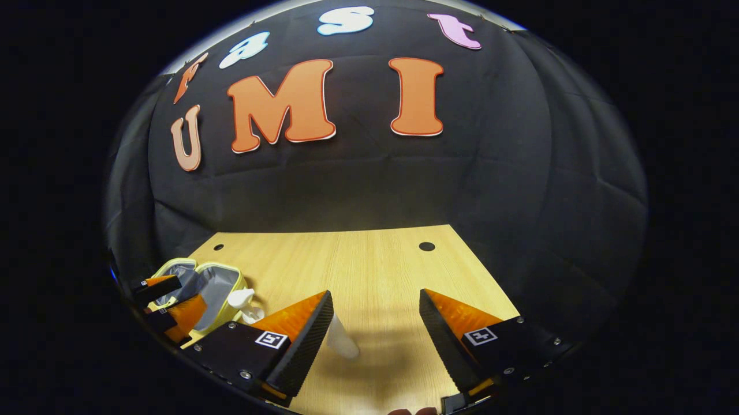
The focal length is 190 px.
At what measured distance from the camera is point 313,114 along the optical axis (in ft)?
1.410

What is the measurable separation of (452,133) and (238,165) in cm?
70.0

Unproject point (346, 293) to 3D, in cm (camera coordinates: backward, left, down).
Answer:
(-40.4, 5.5, 21.7)

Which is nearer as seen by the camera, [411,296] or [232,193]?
[411,296]

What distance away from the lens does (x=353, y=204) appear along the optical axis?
23.94 inches

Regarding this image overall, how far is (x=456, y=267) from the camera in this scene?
441 millimetres

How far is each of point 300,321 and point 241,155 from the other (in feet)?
2.030

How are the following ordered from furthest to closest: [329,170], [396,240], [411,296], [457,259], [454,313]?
[396,240]
[329,170]
[457,259]
[411,296]
[454,313]

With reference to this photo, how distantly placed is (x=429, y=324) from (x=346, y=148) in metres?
0.503

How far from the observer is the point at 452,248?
0.520 m

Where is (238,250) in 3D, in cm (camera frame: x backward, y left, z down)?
(-57.8, 51.1, 16.6)

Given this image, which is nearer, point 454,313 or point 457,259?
point 454,313

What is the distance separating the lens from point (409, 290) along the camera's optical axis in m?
0.392

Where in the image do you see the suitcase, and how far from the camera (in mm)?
(222, 287), 368 mm

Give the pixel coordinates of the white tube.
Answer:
[343,343]

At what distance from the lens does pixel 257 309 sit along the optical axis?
0.217 meters

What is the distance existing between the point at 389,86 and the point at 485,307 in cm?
66.4

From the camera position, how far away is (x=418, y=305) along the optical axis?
347 millimetres

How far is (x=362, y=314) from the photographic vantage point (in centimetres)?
34.0
